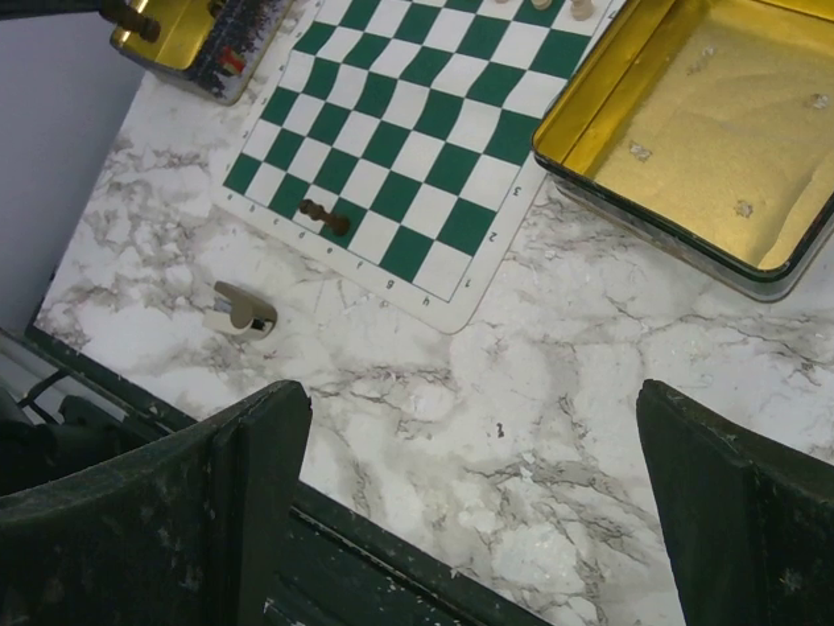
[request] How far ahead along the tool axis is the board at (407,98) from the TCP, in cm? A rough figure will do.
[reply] About 37 cm
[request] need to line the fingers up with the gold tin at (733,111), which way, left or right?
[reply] Right
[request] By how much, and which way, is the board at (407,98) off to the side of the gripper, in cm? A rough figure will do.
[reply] Left: 6 cm
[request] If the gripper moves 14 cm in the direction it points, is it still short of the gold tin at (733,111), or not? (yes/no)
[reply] Yes
